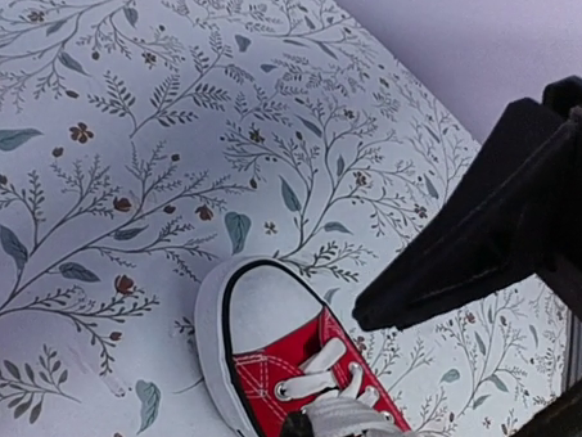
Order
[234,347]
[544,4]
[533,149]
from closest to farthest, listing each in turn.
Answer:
[533,149], [234,347], [544,4]

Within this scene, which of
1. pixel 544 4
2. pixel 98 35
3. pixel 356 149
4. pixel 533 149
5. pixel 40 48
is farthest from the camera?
pixel 544 4

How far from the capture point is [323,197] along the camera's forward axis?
355mm

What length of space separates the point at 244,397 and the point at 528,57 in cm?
59.7

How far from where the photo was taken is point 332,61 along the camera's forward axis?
496mm

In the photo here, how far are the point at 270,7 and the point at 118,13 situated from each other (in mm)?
214

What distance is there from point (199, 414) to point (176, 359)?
0.106 feet

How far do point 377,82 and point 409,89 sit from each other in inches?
2.79

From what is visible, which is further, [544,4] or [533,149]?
[544,4]

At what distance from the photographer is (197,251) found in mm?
268

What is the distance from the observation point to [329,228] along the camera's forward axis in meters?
0.340

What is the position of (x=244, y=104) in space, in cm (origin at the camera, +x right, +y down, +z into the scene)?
(-4.0, -9.7, 36.7)

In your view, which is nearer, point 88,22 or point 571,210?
point 571,210

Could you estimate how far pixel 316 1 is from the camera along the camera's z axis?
58.2 cm

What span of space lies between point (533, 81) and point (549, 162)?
0.569 meters

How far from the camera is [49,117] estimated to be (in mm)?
258

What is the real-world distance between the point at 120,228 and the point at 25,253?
60 millimetres

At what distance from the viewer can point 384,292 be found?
0.106 metres

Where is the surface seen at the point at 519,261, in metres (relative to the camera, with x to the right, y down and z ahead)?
(0.076, 0.015, 0.132)

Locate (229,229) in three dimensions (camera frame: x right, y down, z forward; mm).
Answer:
(-41, 7, 289)

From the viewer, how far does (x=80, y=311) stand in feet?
0.685

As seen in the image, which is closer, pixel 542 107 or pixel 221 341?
pixel 542 107

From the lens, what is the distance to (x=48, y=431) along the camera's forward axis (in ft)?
0.552
